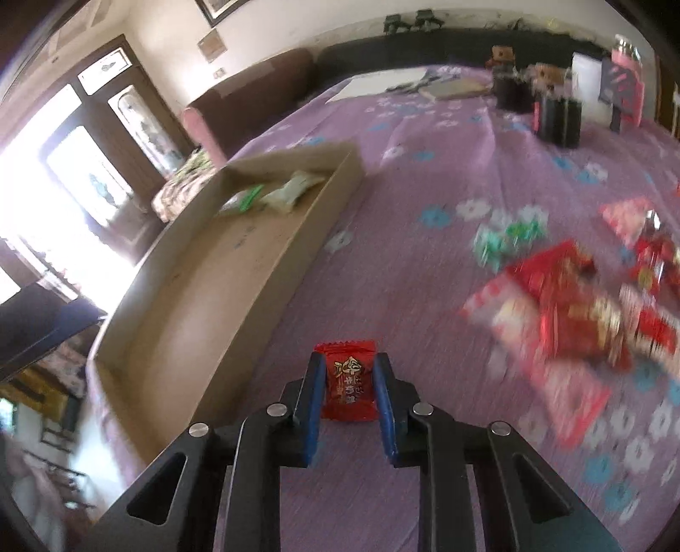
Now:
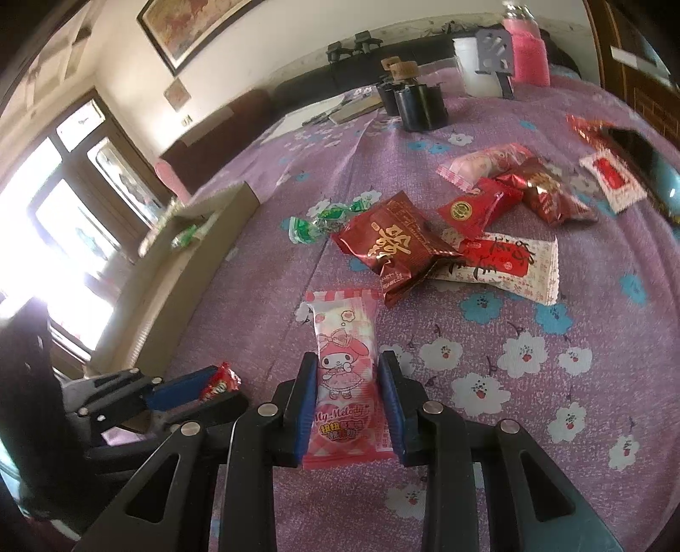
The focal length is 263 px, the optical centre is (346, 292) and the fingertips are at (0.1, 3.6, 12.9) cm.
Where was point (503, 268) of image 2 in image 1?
[666, 346]
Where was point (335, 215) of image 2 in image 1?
[522, 234]
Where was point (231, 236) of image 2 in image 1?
[335, 214]
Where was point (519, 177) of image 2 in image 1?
[666, 249]
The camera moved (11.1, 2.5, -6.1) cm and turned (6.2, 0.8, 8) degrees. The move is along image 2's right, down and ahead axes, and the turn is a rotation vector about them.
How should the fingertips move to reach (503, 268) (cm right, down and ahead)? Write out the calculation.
Same point in image 1: (666, 346)
Lens distortion: too large to triangulate
Estimated depth ≈ 11.9 cm
Right of the camera ≈ 8.2 cm
Down from the camera ≈ -1.2 cm
From the fingertips = (right, down, depth) − fingertips = (8.2, -1.2, 11.9) − (0.1, 3.6, 12.9) = (8.1, -4.8, -1.0) cm
Between the fingers? no
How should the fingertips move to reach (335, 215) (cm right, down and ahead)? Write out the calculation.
Same point in image 1: (522, 234)
Lens distortion: too large to triangulate
Estimated depth ≈ 19.7 cm
Right of the camera ≈ -0.9 cm
Down from the camera ≈ -5.9 cm
From the fingertips = (right, down, depth) − fingertips = (-0.9, -5.9, 19.7) − (0.1, 3.6, 12.9) = (-1.0, -9.5, 6.8) cm
Between the fingers? no
